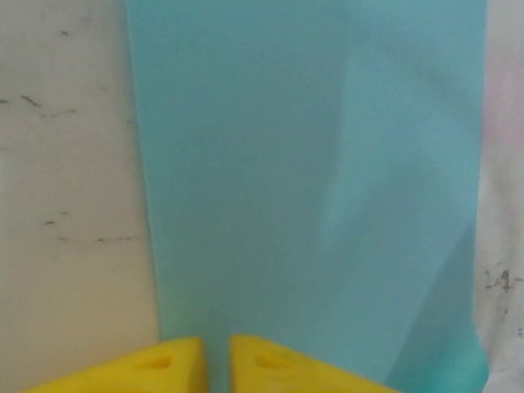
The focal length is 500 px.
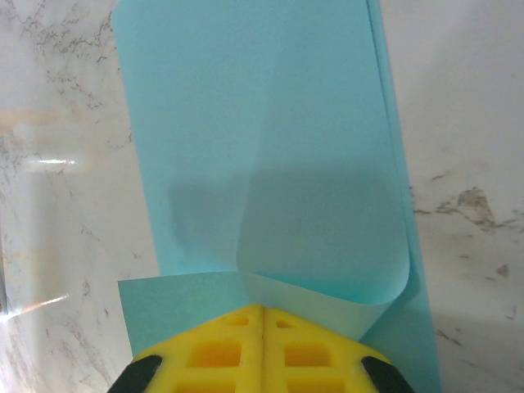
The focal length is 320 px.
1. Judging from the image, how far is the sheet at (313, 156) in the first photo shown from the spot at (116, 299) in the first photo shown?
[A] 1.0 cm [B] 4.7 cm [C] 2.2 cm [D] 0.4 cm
B
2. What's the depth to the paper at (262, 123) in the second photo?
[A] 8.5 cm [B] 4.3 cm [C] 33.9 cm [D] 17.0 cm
A
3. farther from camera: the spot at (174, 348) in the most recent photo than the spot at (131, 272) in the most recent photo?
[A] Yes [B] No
B
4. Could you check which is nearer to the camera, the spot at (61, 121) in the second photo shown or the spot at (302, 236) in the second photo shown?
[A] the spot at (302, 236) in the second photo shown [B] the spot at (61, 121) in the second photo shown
A
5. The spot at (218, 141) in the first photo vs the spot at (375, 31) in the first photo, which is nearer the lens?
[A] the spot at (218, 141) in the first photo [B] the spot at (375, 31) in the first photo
A
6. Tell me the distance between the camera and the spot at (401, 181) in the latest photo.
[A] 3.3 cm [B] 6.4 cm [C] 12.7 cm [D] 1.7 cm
B
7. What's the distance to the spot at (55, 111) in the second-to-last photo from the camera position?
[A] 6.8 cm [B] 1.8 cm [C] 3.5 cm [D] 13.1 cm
A
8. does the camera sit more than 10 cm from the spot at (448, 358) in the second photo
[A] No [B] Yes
A
